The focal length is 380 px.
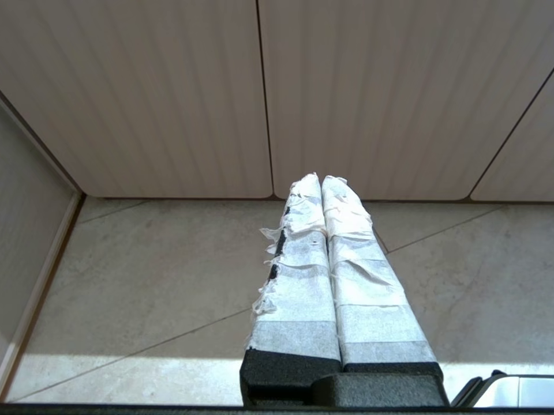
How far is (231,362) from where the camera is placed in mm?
724

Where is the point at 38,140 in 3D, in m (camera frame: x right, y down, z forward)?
(-0.472, -0.133, 0.758)

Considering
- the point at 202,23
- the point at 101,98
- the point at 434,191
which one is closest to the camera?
the point at 202,23

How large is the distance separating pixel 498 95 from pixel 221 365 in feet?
2.232

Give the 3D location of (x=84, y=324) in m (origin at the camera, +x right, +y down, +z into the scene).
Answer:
(-0.394, 0.240, 0.777)

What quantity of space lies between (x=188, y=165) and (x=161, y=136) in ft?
0.297

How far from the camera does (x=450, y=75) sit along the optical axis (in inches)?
22.11

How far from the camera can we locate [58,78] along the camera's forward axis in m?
0.604

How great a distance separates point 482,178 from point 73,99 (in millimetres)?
792

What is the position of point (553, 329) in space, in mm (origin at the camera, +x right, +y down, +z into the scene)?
(550, 243, 722)

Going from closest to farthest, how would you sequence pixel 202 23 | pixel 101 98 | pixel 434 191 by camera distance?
pixel 202 23 → pixel 101 98 → pixel 434 191

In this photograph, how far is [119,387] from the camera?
709 mm

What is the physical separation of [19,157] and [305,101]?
22.18 inches

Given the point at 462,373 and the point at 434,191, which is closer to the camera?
the point at 462,373

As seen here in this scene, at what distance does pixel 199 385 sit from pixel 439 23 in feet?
2.347

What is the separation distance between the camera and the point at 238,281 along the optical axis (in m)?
0.814

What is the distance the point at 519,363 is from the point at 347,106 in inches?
22.87

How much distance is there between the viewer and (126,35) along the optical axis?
20.94 inches

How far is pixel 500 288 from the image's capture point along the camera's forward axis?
775 millimetres

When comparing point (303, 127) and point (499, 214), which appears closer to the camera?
point (303, 127)

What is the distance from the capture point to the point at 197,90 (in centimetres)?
60.8

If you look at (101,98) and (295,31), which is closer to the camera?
(295,31)

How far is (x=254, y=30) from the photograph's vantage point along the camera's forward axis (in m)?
0.515
